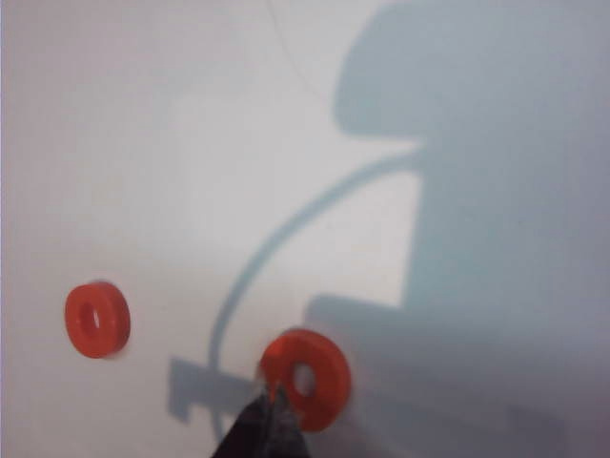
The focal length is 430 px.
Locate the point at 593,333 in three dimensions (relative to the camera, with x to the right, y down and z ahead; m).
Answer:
(0.056, 0.021, 0.087)

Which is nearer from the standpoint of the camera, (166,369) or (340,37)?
(340,37)

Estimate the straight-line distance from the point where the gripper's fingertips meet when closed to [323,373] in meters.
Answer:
0.017

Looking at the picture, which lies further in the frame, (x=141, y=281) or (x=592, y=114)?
(x=141, y=281)

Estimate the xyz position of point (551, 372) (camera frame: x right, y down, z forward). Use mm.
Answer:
(50, 30, 90)

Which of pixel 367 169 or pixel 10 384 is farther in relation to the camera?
pixel 10 384

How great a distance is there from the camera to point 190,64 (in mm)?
123

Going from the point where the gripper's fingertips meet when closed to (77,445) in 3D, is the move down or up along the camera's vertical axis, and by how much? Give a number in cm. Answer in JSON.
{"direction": "down", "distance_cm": 4.1}

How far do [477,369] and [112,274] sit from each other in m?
0.112

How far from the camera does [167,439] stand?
0.137 m

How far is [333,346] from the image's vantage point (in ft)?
0.355

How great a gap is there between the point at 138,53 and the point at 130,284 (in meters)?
0.071

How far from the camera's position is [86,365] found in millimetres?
150

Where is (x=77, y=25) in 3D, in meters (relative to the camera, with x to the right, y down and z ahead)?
(-0.075, -0.065, 0.140)

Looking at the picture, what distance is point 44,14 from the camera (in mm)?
146

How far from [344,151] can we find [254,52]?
37 millimetres

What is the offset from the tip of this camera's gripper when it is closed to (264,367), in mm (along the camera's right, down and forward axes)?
(-3, 0, 20)

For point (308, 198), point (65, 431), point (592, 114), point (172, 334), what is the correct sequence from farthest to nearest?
1. point (65, 431)
2. point (172, 334)
3. point (308, 198)
4. point (592, 114)

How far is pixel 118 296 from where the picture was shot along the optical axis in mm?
140

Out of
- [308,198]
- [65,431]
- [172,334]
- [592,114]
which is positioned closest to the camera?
[592,114]

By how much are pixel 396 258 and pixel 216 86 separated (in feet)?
0.221

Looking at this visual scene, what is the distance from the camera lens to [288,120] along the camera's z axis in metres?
0.111

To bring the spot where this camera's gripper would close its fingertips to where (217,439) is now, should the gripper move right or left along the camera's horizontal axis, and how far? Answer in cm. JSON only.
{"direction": "left", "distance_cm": 1.8}

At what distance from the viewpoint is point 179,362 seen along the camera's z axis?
0.133 m

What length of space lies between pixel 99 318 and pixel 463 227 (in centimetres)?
11.5

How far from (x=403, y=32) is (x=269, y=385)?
93mm

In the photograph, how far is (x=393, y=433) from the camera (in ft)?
0.347
